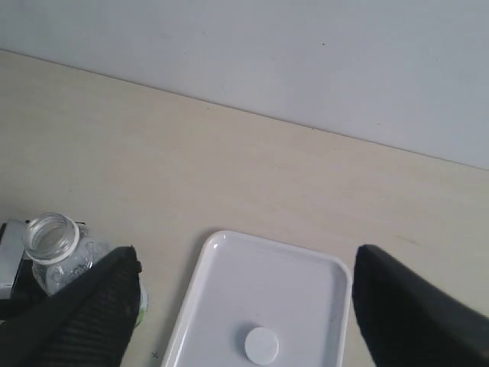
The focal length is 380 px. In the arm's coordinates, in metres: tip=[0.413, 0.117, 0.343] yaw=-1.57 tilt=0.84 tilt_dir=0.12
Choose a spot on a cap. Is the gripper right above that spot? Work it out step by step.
Cap: pixel (261, 346)
Where the gripper would land: (277, 341)
Gap right in the picture: about -0.018 m
Gap up in the picture: about -0.005 m
Picture right, in the arm's axes = (cos(yaw), sin(yaw)) = (cos(-1.57), sin(-1.57)) = (0.001, -1.000)
Picture up, in the arm's axes = (-sin(yaw), cos(yaw)) = (1.000, 0.001)
Move = gap right * picture right + gap up * picture up = -0.018 * (0.001, -1.000) + (-0.005) * (1.000, 0.001) = (-0.005, 0.018) m
New position = tip + move = (0.413, 0.117) + (-0.005, 0.018) = (0.408, 0.135) m
Distance to move = sqrt((-0.005)^2 + 0.018^2) = 0.019 m
Lined up (within 0.02 m)? 0.019 < 0.02, so yes
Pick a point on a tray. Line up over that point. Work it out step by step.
Tray: pixel (290, 279)
Where the gripper would land: (277, 341)
Gap right in the picture: about 0.020 m
Gap up in the picture: about 0.073 m
Picture right, in the arm's axes = (cos(yaw), sin(yaw)) = (cos(-1.57), sin(-1.57)) = (0.001, -1.000)
Picture up, in the arm's axes = (-sin(yaw), cos(yaw)) = (1.000, 0.001)
Move = gap right * picture right + gap up * picture up = 0.020 * (0.001, -1.000) + 0.073 * (1.000, 0.001) = (0.073, -0.020) m
New position = tip + move = (0.413, 0.117) + (0.073, -0.020) = (0.486, 0.097) m
Distance to move = sqrt(0.073^2 + (-0.020)^2) = 0.076 m
Lined up to begin with (within 0.02 m)? 0.076 >= 0.02, so no
